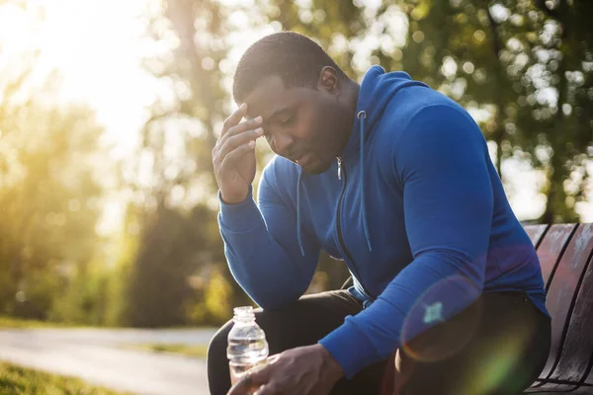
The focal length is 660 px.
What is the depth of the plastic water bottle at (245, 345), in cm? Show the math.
Edges: (251, 306), (232, 385)
Real span ≈ 29.4 cm
Apparent span = sqrt((251 - 232)^2 + (385 - 306)^2) = 81 px
Depth = focal length * real span / apparent span = 660 * 29.4 / 81 = 239.6 cm
